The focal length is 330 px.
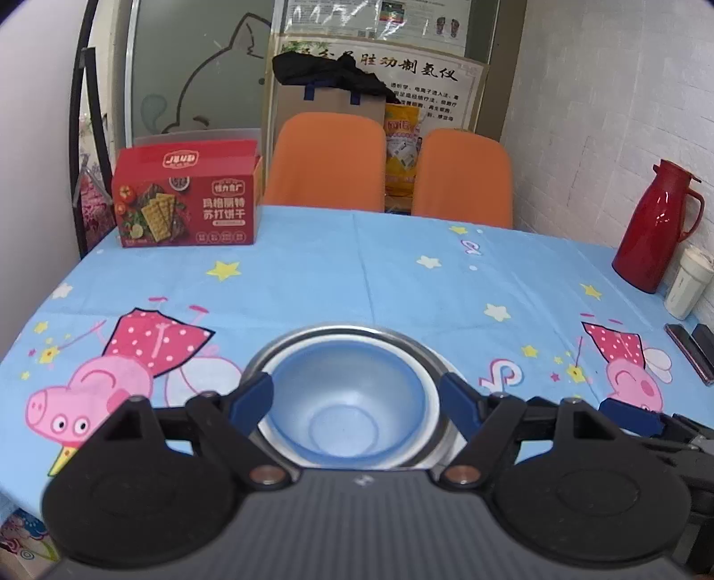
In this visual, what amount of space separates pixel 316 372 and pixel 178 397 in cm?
13.4

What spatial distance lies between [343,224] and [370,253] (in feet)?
0.344

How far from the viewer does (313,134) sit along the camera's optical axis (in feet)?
3.073

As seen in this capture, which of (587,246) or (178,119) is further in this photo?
(178,119)

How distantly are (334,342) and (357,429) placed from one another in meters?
0.064

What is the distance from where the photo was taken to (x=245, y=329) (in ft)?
1.088

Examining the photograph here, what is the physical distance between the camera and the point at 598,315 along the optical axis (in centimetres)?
44.9

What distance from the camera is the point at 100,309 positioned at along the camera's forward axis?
0.310m

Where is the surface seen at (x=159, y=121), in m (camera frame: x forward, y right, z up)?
(1.235, -1.031, 0.872)

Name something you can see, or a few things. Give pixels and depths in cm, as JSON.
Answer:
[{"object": "glossy poster", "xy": [379, 19], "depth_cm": 105.4}, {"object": "nested bowls", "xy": [346, 401], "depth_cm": 23.4}]

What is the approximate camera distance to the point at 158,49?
1004 millimetres

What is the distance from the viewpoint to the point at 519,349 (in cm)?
36.2

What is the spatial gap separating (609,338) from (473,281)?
23.4cm

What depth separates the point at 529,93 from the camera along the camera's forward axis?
3.634ft

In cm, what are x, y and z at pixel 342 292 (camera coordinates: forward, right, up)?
(40.7, -3.1, 0.5)

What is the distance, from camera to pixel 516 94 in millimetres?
1206

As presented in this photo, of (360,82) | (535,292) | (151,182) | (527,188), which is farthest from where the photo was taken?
(527,188)
